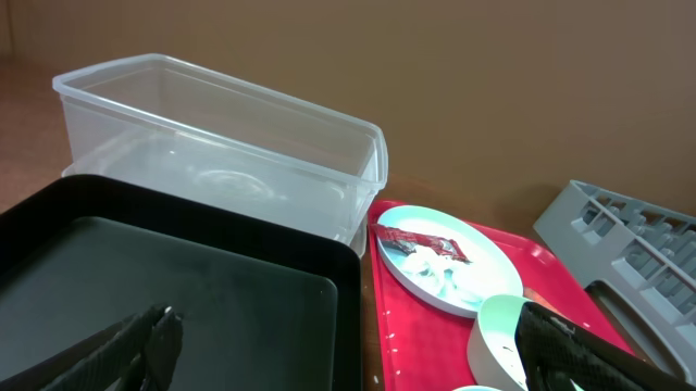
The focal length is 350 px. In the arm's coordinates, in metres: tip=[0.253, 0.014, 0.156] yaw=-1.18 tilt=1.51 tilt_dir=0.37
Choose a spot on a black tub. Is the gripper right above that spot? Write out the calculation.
Black tub: at (163, 284)
Where the gripper would land: below the picture
Gap right in the picture ≈ -0.104 m
Gap up in the picture ≈ 0.147 m
Picture right, in the arm's axes = (cos(yaw), sin(yaw)) = (cos(-1.18), sin(-1.18)) = (0.381, -0.925)
Picture up, in the arm's axes = (-sin(yaw), cos(yaw)) = (0.925, 0.381)
Move = gap right · picture right + gap up · picture up = -0.104 · (0.381, -0.925) + 0.147 · (0.925, 0.381) = (0.096, 0.152) m
Target = tip + move = (0.253, 0.014) + (0.096, 0.152) = (0.349, 0.166) m
Length of the move = √(0.096² + 0.152²) = 0.180 m
Lined up (within 0.02 m)? 0.180 ≥ 0.02, so no
